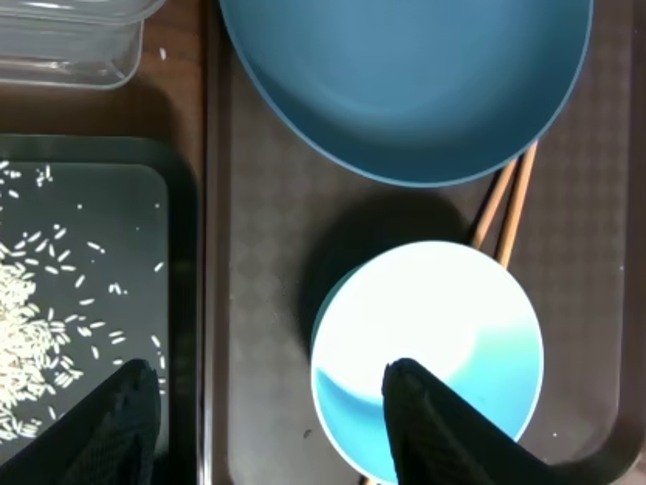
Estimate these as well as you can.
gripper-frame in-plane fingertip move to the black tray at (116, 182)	2.9 inches left; 1.0 inches down
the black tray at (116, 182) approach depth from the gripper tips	6.1 inches
